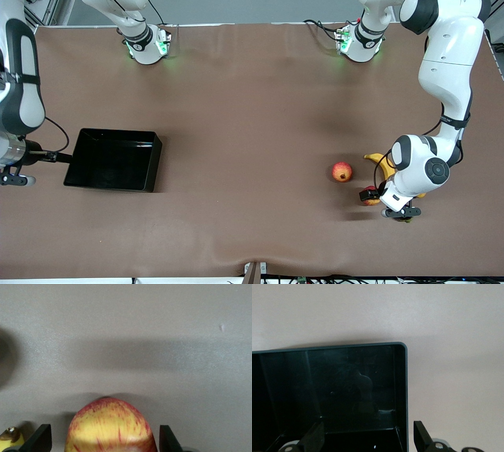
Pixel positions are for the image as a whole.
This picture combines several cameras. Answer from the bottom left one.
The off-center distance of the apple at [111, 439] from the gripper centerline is 7mm right.
